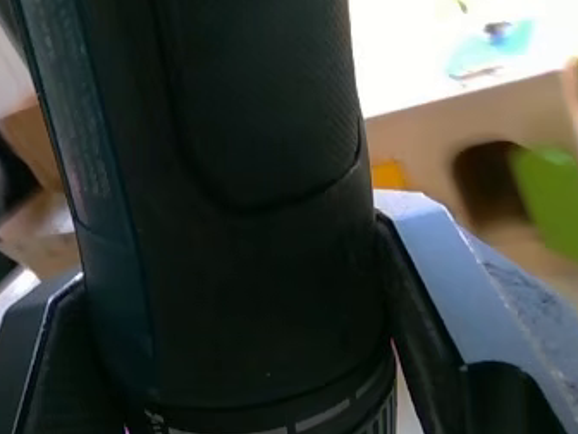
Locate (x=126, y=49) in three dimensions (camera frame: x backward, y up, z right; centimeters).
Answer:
(-5.9, 1.5, -1.5)

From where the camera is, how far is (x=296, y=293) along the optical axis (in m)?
0.072

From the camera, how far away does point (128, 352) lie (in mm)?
74

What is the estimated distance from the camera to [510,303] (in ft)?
0.221

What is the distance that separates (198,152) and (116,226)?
1.2cm

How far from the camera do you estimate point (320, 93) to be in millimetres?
68

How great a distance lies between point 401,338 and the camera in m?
0.079

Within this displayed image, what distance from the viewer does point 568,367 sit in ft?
0.204

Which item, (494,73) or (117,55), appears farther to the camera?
(494,73)

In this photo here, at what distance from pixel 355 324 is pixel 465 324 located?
0.016 meters

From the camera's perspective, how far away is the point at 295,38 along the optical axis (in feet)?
0.210

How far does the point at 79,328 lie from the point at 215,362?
0.017 meters

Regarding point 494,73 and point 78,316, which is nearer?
point 78,316

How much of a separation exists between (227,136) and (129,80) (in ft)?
0.035

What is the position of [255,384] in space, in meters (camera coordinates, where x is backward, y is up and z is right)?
(-0.075, -0.019, -0.004)

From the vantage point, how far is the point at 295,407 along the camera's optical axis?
0.078 m

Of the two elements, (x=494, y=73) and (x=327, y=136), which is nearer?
(x=327, y=136)

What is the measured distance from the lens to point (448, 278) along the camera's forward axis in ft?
0.230

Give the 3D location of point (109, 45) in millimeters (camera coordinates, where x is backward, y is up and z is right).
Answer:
(-59, 15, -16)
